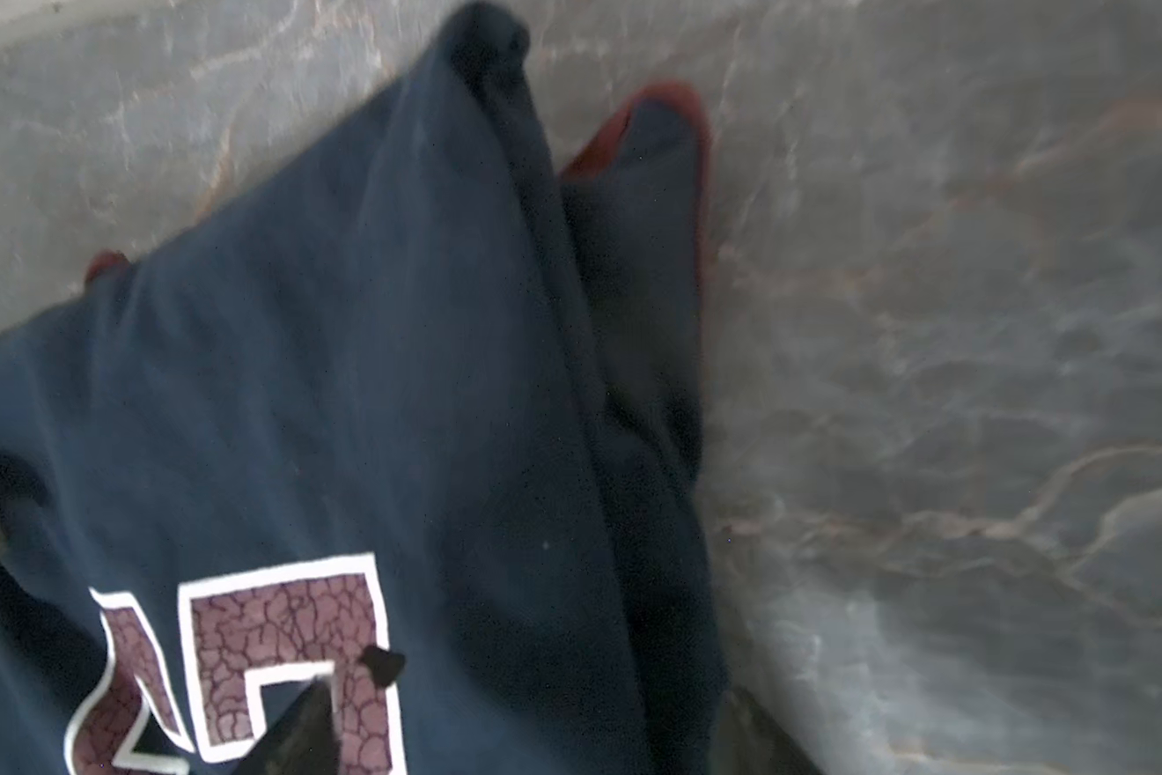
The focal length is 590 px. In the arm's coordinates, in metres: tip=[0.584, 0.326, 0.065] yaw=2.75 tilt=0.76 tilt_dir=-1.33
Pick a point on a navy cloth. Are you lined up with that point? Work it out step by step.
Navy cloth: at (326, 441)
Going straight down, the gripper lands at: (551, 691)
Error right in the picture: about -0.052 m
Error up in the picture: about 0.040 m
Picture right, in the arm's axes = (cos(yaw), sin(yaw)) = (cos(2.75), sin(2.75)) = (-0.924, 0.382)
Picture up, in the arm's axes = (-sin(yaw), cos(yaw)) = (-0.382, -0.924)
Move = error right * picture right + error up * picture up = -0.052 * (-0.924, 0.382) + 0.040 * (-0.382, -0.924) = (0.033, -0.057) m
Target = tip + move = (0.584, 0.326) + (0.033, -0.057) = (0.617, 0.269) m
Length of the move = sqrt(0.033^2 + (-0.057)^2) = 0.066 m
Lined up (within 0.02 m)? 0.066 >= 0.02, so no
